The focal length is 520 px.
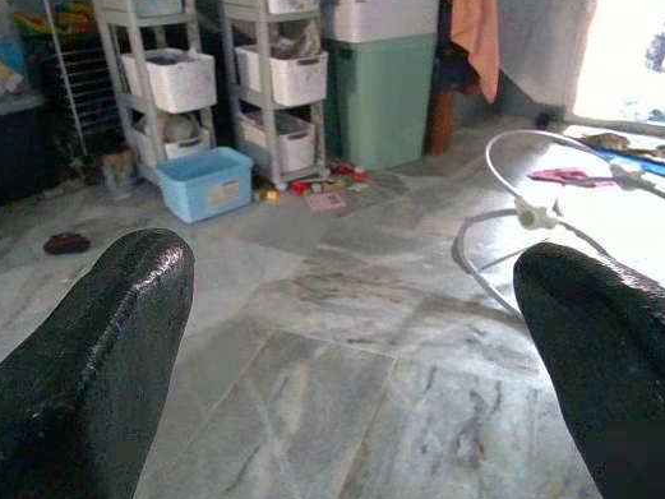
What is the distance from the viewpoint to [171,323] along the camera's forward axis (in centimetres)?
9.0

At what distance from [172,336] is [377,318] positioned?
1.224 meters

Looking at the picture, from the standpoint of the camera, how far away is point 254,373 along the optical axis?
1137 mm

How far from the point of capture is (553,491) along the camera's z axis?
0.901 m

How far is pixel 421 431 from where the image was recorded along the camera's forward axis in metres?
1.005

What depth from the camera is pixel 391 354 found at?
118.7 centimetres

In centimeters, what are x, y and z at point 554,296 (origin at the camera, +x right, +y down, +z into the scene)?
(3.8, 0.8, 8.9)

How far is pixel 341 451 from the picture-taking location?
0.968m

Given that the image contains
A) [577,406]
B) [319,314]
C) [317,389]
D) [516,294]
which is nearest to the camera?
[577,406]

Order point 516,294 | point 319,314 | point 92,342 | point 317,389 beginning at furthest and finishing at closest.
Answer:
point 319,314
point 317,389
point 516,294
point 92,342

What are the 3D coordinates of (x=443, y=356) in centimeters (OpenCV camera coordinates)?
(25.0, 24.2, 118.3)

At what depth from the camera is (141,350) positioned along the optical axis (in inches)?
2.97

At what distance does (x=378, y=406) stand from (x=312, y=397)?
137 millimetres

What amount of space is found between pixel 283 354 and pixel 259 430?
0.703 feet

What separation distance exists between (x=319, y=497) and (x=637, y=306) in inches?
36.28

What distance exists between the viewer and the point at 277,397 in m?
1.079

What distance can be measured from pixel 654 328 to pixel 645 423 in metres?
0.012

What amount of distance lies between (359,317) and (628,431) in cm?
124.1

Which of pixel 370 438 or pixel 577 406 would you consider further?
pixel 370 438

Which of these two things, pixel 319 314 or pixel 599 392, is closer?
pixel 599 392

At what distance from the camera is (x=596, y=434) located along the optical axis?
79mm

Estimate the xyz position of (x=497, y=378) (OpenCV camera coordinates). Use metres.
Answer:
(0.353, 0.277, 1.125)

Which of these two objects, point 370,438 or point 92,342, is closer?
point 92,342
